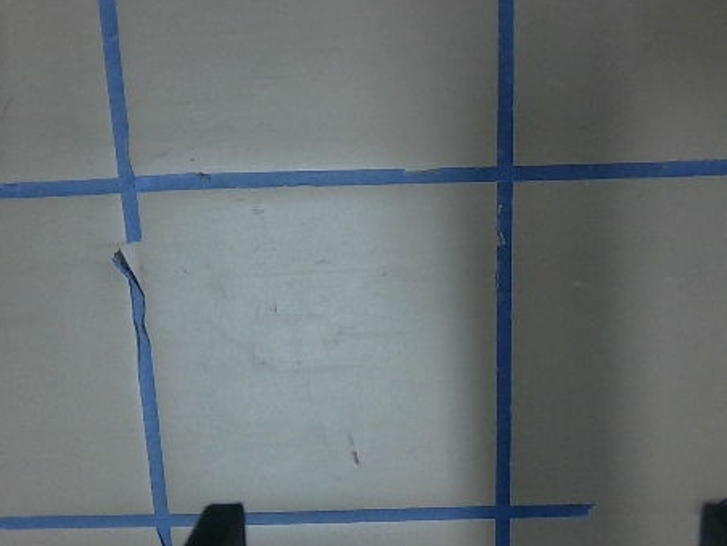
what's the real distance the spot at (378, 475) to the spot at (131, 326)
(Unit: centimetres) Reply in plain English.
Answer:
As the crow flies, the spot at (378, 475) to the spot at (131, 326) is 19.8 centimetres.
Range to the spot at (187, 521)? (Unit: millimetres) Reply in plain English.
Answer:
Seen from the camera, the spot at (187, 521) lies at a depth of 544 millimetres.
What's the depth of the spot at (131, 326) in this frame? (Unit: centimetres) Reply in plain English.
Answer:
Measured from the camera, the spot at (131, 326) is 51.0 centimetres away.
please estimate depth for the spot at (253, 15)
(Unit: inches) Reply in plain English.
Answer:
The estimated depth of the spot at (253, 15) from the camera is 18.0 inches.
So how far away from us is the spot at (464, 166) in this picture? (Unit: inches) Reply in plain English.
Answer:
The spot at (464, 166) has a depth from the camera of 18.6 inches.
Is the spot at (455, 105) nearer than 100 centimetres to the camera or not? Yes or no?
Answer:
yes
